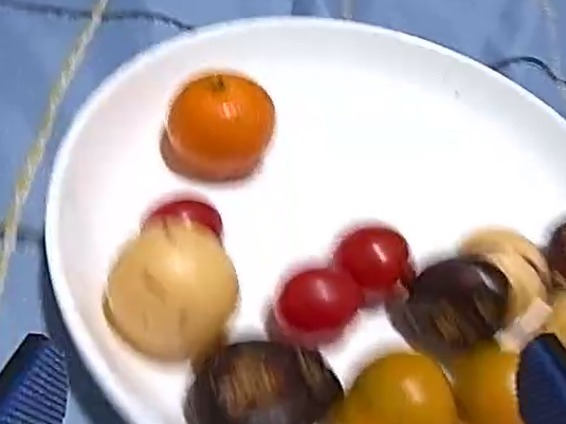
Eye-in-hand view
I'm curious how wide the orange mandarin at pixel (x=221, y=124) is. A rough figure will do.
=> About 0.04 m
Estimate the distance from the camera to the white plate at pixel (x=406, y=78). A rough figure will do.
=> About 0.33 m
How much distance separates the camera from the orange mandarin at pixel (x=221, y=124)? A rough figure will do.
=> About 0.26 m
